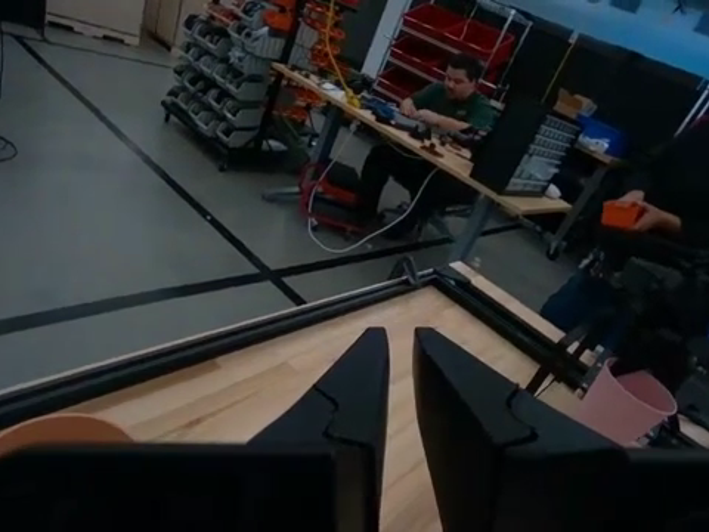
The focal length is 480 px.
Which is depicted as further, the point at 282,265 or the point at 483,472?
the point at 282,265

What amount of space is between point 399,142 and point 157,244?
1296 millimetres

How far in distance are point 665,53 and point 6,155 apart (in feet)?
16.766

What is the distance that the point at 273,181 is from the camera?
11.616 feet

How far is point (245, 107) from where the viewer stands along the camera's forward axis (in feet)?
10.946

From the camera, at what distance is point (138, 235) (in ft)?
7.448

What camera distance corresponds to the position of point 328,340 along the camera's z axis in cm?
63.9

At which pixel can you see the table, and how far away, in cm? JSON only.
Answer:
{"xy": [485, 176], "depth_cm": 224.2}

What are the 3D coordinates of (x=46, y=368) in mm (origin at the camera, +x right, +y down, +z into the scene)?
(-939, 313, 1447)

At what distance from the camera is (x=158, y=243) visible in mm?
2287

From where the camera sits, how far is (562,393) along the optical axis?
0.740 meters

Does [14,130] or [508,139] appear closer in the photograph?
[508,139]

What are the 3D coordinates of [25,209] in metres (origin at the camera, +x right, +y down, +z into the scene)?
(-1.454, -0.251, 2.107)

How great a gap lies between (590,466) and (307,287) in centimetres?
243.5

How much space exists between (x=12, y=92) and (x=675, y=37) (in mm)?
5300

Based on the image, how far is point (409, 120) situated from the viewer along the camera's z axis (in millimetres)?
2799

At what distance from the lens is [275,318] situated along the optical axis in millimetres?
619

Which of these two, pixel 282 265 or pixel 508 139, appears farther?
pixel 282 265
